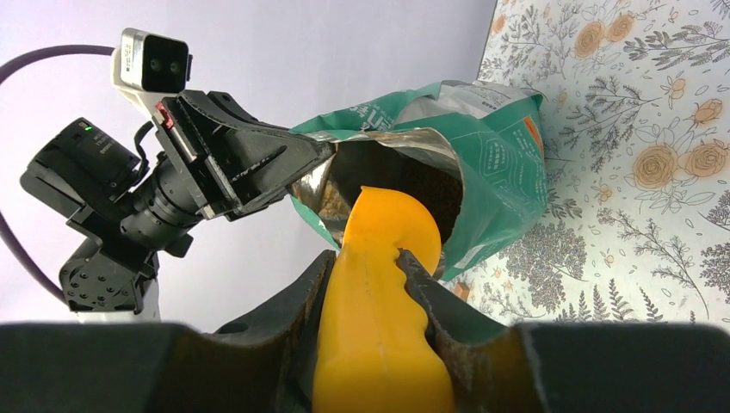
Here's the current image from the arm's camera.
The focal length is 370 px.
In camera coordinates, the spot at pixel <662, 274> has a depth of 0.311m.
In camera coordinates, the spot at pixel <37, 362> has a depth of 0.032m.
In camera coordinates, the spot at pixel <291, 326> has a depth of 0.074m.
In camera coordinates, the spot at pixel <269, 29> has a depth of 0.651m.
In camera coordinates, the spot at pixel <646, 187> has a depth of 0.334m.
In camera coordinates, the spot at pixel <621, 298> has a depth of 0.343m.
